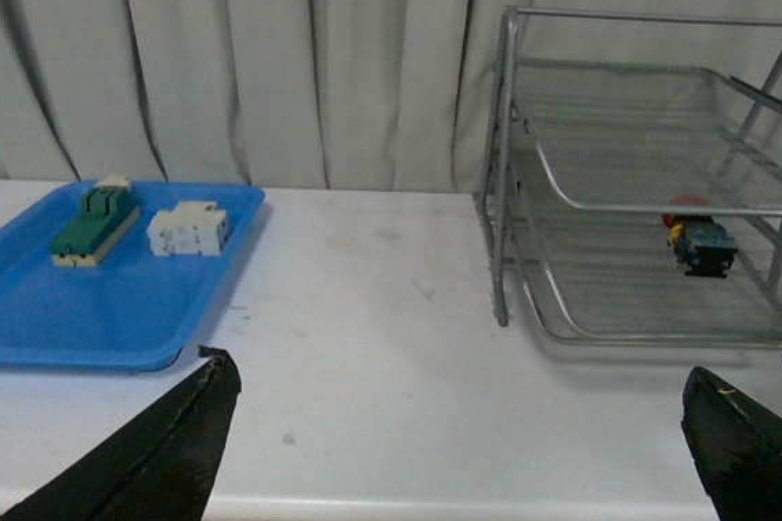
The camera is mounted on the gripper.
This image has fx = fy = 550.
**Question:** Say which is nearer to the lens: the flat blue tray or the green-and-cream switch block.
[a] the flat blue tray [b] the green-and-cream switch block
**Answer:** a

**Question:** From the camera, how far is the white component?
[a] 8.1 in [b] 24.1 in [c] 11.7 in [d] 16.8 in
**Answer:** b

**Question:** Would a ruler show the white component as wider than 6 in?
[a] Yes [b] No
**Answer:** b

**Question:** How far is the button from where the picture was taken?
[a] 20.4 in [b] 54.6 in [c] 33.4 in [d] 89.4 in
**Answer:** a

